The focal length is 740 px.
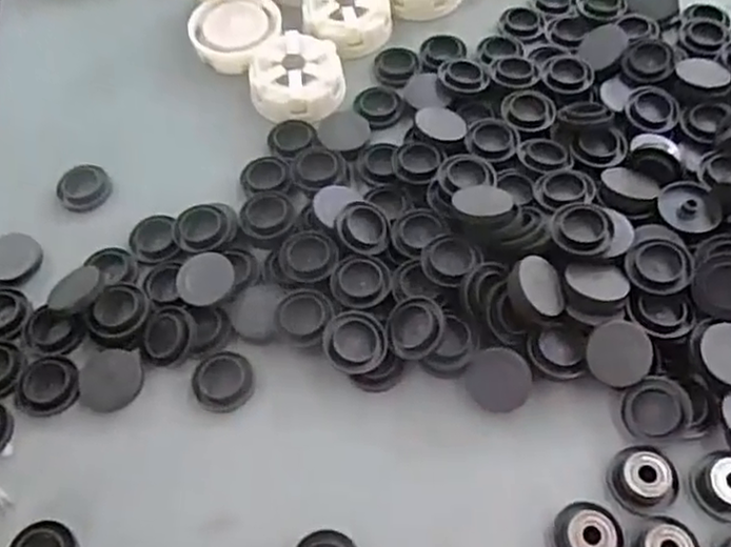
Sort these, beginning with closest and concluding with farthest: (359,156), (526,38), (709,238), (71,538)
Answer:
(71,538) < (709,238) < (359,156) < (526,38)

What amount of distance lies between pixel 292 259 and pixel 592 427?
0.183 m

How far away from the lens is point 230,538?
0.350m

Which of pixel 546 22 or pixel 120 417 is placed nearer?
pixel 120 417

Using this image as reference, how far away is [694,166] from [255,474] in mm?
300

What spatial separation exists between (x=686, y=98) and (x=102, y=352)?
382 mm

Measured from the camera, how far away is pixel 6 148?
0.483m

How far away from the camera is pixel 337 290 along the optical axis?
405mm

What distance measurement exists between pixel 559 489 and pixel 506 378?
5.9 cm

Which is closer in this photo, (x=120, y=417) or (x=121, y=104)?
(x=120, y=417)

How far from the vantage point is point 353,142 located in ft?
1.532

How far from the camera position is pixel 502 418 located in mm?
375

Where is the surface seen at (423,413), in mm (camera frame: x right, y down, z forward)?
(30, 72, 380)

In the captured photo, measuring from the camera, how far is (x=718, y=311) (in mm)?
374

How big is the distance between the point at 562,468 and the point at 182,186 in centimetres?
28.0

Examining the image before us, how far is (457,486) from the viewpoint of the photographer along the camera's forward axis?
0.360 metres

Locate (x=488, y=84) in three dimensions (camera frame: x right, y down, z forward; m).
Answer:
(0.081, -0.124, 0.485)

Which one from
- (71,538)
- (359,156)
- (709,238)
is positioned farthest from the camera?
(359,156)

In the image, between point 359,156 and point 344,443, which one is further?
point 359,156

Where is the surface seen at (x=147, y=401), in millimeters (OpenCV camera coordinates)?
(-116, 68, 393)

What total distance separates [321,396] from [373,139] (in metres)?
0.176

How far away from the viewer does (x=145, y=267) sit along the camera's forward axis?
43.1 cm

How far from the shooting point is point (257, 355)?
401 mm
